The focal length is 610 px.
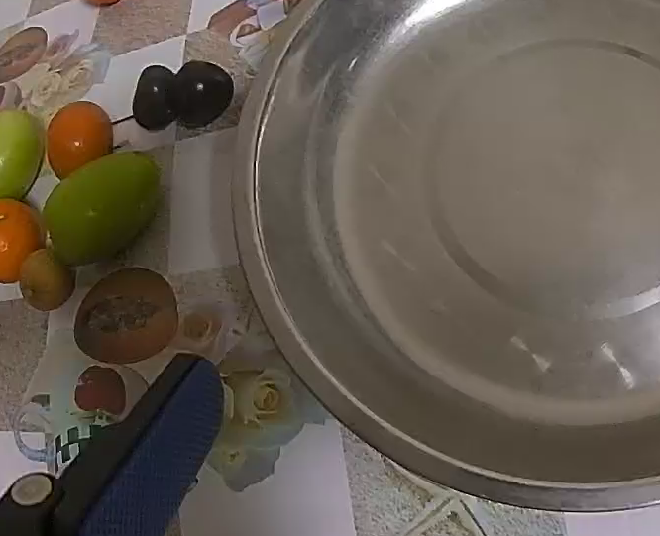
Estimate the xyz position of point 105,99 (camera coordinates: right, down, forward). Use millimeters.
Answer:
(-118, -80, 287)

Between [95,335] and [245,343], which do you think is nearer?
[245,343]

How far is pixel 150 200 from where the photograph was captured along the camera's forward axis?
0.240m

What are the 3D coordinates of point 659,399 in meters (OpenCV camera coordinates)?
(0.101, 0.045, 0.170)

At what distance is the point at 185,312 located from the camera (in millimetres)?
235

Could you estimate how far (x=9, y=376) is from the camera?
254mm

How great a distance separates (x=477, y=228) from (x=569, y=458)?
0.087 metres

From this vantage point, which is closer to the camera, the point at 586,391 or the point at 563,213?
the point at 586,391

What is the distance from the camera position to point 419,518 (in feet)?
0.609

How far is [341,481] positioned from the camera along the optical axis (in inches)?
7.76

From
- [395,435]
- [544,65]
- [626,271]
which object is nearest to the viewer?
[395,435]

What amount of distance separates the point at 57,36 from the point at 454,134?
0.252 m

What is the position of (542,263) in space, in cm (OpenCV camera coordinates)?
(7.2, -0.1, 19.7)

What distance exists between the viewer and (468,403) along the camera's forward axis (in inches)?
7.35

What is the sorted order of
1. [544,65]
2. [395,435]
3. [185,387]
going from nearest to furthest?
[185,387] → [395,435] → [544,65]

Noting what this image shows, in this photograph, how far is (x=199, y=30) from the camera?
28.2cm

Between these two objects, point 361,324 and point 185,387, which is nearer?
point 185,387

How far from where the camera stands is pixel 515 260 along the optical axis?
0.657 ft

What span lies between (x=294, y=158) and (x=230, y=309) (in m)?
0.062

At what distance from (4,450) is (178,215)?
138mm

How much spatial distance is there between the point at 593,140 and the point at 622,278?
0.055m

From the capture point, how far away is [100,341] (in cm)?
24.3

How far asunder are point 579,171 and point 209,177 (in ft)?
0.488
